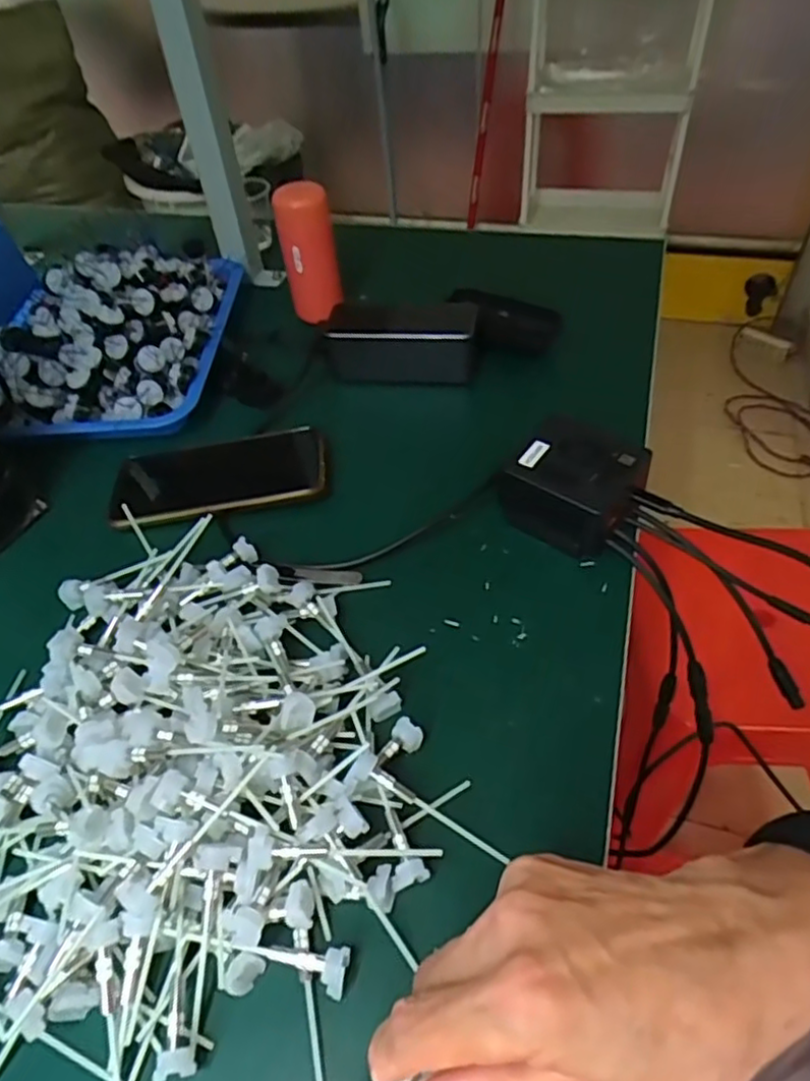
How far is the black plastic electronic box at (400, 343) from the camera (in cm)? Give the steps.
Edges: (325, 342), (476, 344)
True size ≈ 13.2 cm
Size in pixels = sqrt((476 - 325)^2 + (344 - 342)^2) = 151 px
Focal length ≈ 660 px
Depth = focal length * true size / size in pixels = 660 * 13.2 / 151 = 57.7 cm
